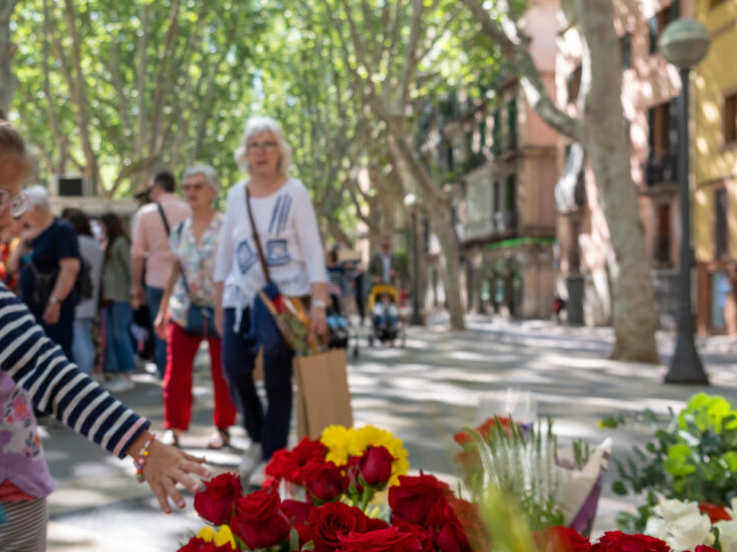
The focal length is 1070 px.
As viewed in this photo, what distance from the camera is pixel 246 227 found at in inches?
235

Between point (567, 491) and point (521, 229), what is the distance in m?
46.0

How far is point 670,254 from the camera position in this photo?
3320 cm

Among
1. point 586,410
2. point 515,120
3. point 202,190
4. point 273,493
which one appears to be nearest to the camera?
point 273,493

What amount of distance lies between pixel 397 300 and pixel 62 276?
11018 millimetres

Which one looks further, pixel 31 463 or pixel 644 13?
pixel 644 13

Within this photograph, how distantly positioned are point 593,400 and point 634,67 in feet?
88.6

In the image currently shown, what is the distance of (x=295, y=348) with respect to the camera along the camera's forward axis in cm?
561

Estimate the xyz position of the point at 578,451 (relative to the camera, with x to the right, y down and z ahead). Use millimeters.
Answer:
(615, 517, 3167)

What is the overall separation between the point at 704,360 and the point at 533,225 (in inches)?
1167

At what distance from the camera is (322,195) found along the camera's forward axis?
129 ft

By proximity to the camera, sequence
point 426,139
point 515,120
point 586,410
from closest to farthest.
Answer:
point 586,410 → point 515,120 → point 426,139

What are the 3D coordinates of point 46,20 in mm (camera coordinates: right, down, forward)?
(-6621, -5265, 21811)

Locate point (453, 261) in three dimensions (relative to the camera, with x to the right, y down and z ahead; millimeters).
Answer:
(2093, -359, 26708)

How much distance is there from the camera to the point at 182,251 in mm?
7181

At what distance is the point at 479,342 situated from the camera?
21.0m

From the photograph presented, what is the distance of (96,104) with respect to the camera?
112 feet

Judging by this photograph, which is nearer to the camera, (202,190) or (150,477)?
(150,477)

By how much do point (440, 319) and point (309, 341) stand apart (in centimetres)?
3725

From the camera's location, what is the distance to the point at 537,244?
47741mm

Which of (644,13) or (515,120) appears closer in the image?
(644,13)

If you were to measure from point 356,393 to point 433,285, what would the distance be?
6133cm

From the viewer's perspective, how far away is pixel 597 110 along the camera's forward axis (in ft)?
48.0
